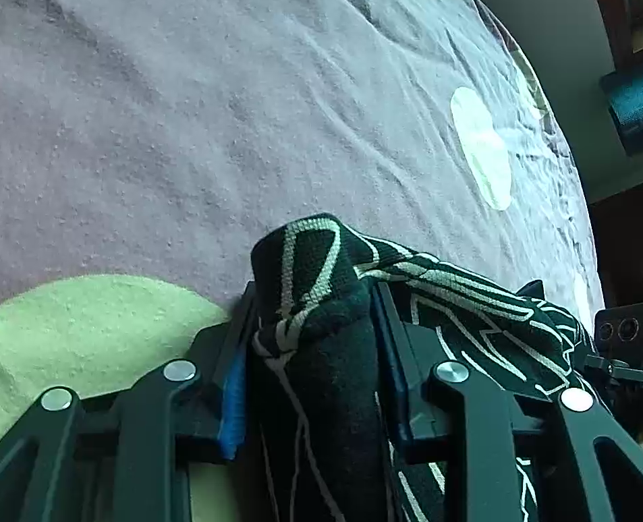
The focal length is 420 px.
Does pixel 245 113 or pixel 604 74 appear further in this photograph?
pixel 604 74

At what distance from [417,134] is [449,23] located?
6.25 inches

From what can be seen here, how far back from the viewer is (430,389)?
8.0 centimetres

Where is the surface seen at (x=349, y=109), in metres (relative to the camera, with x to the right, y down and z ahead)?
(0.011, -0.057, 0.149)

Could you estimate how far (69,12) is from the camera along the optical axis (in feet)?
0.235

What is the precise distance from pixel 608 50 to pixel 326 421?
1.088 meters

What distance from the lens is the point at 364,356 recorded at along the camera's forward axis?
8.5 centimetres

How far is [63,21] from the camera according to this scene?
0.232ft

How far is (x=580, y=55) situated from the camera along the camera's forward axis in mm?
747

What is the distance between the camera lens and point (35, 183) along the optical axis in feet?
0.218

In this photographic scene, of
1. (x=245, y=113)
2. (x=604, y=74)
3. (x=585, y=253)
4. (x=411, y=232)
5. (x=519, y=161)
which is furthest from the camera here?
(x=604, y=74)

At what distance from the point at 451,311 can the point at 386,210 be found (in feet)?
0.148

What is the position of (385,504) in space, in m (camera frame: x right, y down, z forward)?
(0.014, 0.053, 0.079)

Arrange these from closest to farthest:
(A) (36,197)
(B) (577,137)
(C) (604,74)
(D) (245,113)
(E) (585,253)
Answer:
1. (A) (36,197)
2. (D) (245,113)
3. (E) (585,253)
4. (C) (604,74)
5. (B) (577,137)

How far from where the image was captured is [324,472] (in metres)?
0.080

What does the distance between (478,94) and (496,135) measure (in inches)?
1.42

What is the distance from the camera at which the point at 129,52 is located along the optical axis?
84 mm

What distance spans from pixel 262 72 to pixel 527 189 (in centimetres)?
29.8

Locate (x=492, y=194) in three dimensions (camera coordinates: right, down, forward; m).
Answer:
(0.112, -0.041, 0.255)

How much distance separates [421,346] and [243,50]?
97 mm

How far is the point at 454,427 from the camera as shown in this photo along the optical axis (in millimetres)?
71

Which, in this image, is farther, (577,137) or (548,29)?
(577,137)
